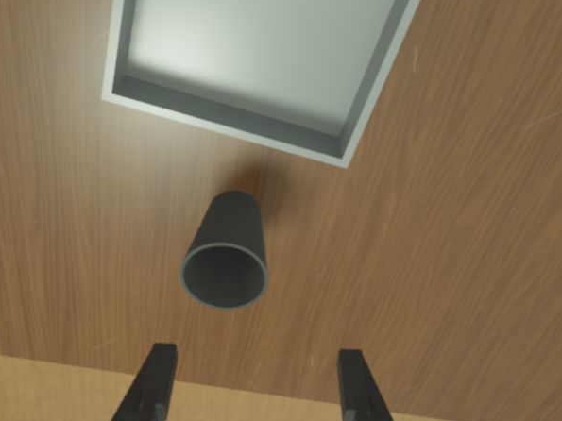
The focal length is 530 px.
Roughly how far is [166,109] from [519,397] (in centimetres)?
57.1

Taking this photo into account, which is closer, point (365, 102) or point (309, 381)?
point (365, 102)

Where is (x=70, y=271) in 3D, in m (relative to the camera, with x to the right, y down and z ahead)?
(-0.231, 0.067, 0.582)

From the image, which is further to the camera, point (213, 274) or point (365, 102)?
point (213, 274)

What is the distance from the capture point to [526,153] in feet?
1.602

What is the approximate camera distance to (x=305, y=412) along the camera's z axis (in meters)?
2.231

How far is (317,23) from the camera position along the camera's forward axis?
0.424 metres

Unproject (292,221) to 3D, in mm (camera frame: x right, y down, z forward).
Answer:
(11, 11, 537)

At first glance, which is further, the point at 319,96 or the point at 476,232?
the point at 476,232

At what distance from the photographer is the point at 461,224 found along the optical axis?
0.534 m

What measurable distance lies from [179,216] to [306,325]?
0.201 metres

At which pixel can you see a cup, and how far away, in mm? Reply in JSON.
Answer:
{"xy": [228, 265], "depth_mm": 510}

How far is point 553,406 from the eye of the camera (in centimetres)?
69.3

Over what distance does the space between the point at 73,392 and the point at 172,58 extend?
2105 mm

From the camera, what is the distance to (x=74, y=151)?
0.498 meters

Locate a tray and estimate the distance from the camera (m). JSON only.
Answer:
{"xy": [260, 57], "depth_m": 0.440}

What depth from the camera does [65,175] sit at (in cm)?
51.3

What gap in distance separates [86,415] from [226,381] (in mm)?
1895

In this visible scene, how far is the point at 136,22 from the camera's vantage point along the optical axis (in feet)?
1.399
